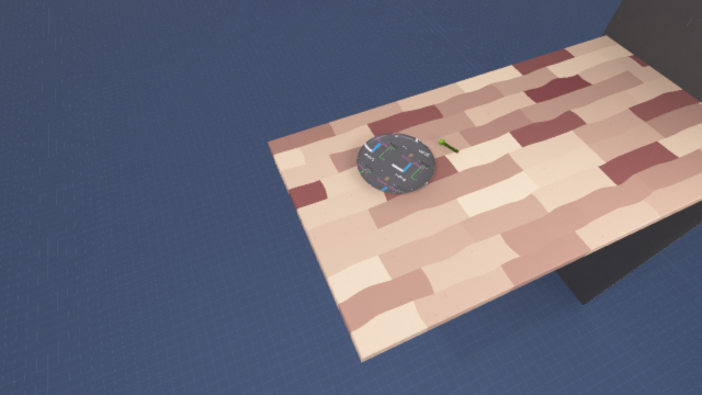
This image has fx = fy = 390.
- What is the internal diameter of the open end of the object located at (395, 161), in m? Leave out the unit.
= 0.169
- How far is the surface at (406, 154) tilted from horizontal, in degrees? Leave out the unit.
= 0
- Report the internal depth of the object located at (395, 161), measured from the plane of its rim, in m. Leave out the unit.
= 0.012
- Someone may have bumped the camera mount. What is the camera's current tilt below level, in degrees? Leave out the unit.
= 55
